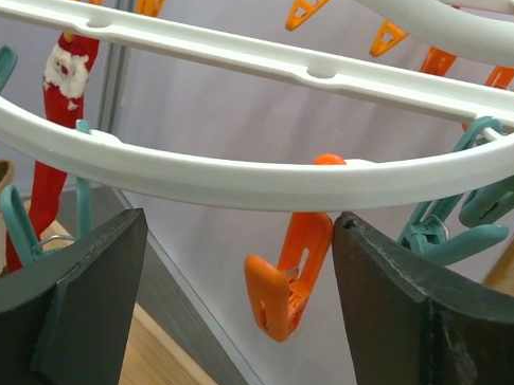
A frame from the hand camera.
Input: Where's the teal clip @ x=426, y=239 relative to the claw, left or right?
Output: I'm going with right.
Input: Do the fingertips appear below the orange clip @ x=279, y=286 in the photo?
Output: No.
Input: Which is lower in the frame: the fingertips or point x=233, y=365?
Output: In the frame, point x=233, y=365 appears lower than the fingertips.
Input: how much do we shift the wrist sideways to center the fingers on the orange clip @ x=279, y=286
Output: Estimate: 0.6 inches to the right.
